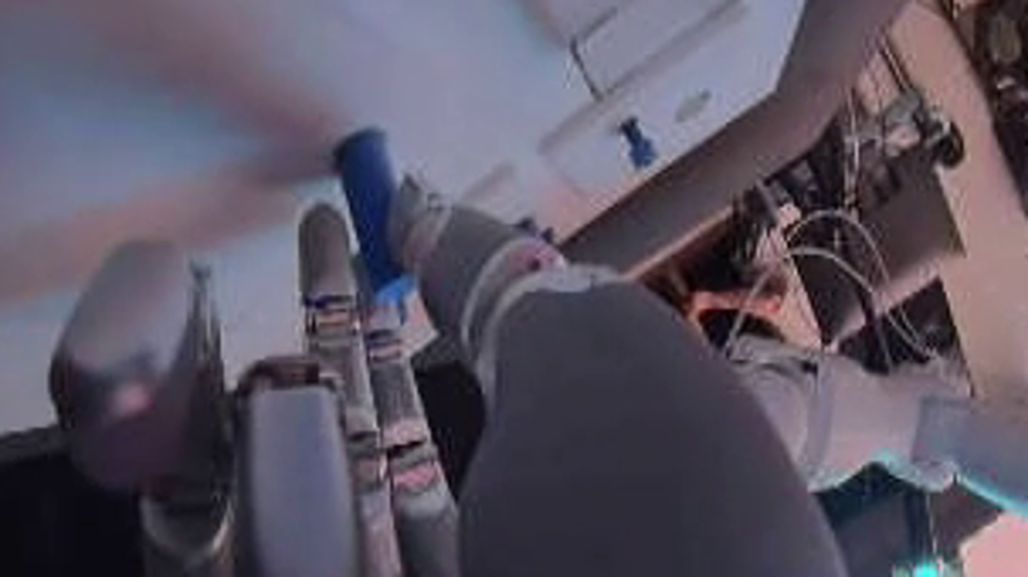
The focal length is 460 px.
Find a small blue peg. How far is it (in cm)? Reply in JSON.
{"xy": [368, 195], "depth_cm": 12.0}
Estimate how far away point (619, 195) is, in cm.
34.7
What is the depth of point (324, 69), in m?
0.107
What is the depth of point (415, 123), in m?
0.148
